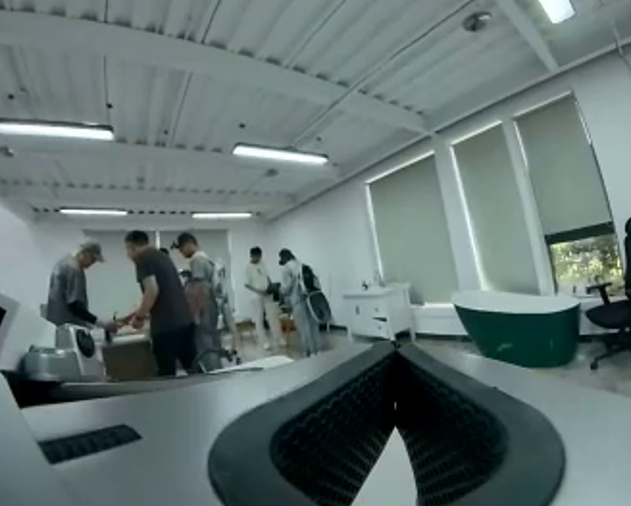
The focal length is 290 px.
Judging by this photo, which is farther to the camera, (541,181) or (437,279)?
(437,279)

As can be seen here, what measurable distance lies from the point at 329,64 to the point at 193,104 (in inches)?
56.00

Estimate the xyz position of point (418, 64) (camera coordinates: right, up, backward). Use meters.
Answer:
(0.855, 1.693, -2.147)

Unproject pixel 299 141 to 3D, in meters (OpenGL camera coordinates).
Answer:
(-0.256, 1.438, -3.684)

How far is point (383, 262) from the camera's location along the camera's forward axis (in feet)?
14.698

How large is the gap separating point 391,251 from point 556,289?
2.409 m

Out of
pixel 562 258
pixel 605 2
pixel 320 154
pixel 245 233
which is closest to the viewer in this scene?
pixel 605 2

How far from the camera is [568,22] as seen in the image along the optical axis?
4.295ft

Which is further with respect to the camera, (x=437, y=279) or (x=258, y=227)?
(x=258, y=227)

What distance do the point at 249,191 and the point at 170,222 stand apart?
1.695 metres

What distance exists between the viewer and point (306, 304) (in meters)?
4.068

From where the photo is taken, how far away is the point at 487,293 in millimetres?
2686

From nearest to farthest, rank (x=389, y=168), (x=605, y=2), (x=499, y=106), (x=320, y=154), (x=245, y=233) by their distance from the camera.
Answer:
(x=605, y=2)
(x=499, y=106)
(x=320, y=154)
(x=389, y=168)
(x=245, y=233)

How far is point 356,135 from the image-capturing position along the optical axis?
11.886ft

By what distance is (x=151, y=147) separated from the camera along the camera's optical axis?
11.180ft

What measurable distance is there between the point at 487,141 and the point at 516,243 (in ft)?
4.095

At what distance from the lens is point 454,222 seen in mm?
3264

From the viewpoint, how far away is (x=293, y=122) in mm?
3188

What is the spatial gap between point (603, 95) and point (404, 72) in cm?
196.6

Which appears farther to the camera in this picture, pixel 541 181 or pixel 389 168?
pixel 389 168

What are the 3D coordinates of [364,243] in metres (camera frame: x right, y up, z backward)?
(0.792, 0.147, -4.753)

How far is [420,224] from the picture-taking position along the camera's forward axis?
376.8 centimetres

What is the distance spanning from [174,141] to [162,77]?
1.257 meters
